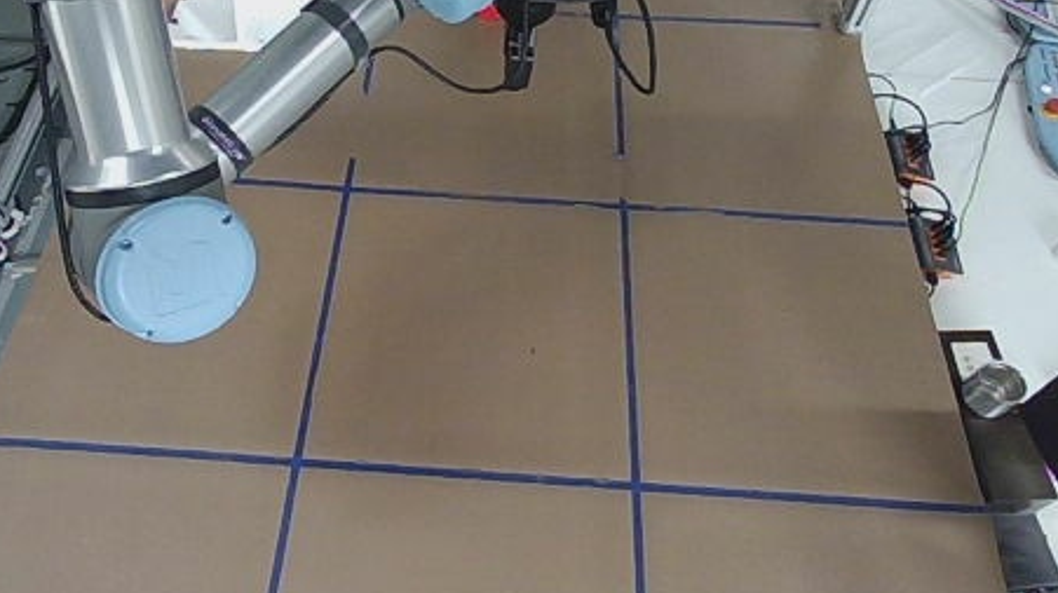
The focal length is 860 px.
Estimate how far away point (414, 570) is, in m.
0.956
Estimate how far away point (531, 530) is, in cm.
98.0
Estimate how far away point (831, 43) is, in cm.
143.2
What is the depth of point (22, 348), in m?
1.109
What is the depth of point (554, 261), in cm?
118.5
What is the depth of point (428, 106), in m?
1.350
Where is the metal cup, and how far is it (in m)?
(991, 392), 1.086 m
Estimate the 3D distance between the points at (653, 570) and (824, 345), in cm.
37.8
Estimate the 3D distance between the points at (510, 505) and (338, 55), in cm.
54.4
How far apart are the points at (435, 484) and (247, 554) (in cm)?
22.4
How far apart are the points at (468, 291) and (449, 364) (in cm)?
11.1
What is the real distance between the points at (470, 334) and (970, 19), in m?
1.195
